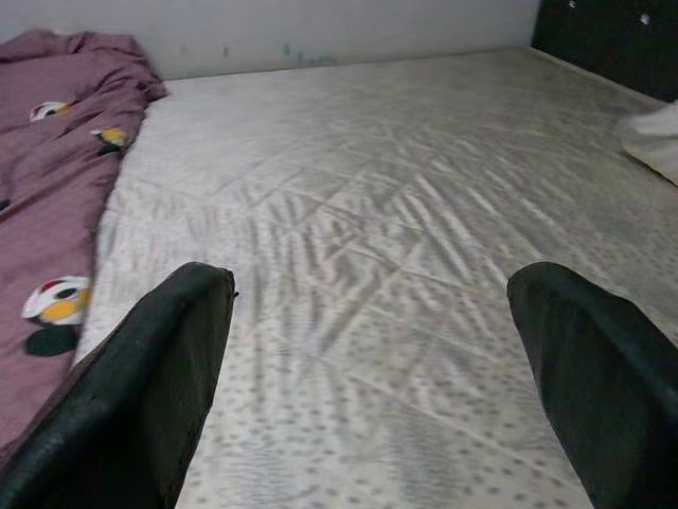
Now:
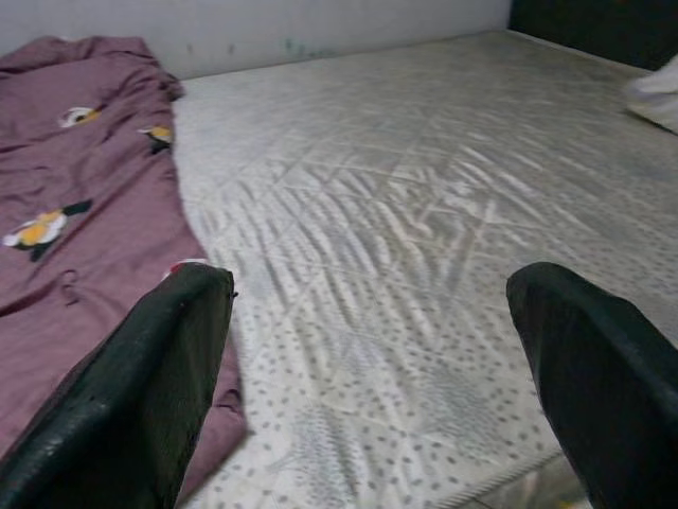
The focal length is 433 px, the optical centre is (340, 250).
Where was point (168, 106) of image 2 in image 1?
[142, 107]
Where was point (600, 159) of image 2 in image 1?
[568, 207]
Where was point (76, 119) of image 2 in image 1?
[47, 113]
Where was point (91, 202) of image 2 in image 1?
[8, 202]
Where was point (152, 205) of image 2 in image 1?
[66, 211]
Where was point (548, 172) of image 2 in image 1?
[499, 217]
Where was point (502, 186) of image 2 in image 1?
[440, 228]
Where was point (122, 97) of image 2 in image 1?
[97, 94]
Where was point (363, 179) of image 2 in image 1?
[294, 205]
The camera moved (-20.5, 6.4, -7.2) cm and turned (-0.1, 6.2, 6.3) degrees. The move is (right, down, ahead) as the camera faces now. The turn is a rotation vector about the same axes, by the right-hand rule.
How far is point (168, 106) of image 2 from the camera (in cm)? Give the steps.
Match in image 1: (142, 107)
Lens distortion: small
Corrected for the turn = (142, 107) rotated by (0.1, -6.2, -6.3) degrees = (66, 124)
Parallax in x = 66 - 168 = -102 px
Pixels from centre = 66 - 340 = -274 px
Depth = (focal length * move right - pixels from centre * move ahead) / parallax = (433 * (-20.5) - (-274) * (-7.2)) / (-102) = (-8876.5 - 1972.8) / (-102) = -10849.3 / (-102) = 106.4 cm
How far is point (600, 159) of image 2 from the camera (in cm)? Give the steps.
Match in image 1: (568, 207)
Lens distortion: small
Corrected for the turn = (568, 207) rotated by (0.1, -6.2, -6.3) degrees = (506, 187)
Parallax in x = 506 - 600 = -94 px
Pixels from centre = 506 - 340 = 166 px
Depth = (focal length * move right - pixels from centre * move ahead) / parallax = (433 * (-20.5) - 166 * (-7.2)) / (-94) = (-8876.5 - (-1195.2)) / (-94) = -7681.3 / (-94) = 81.7 cm
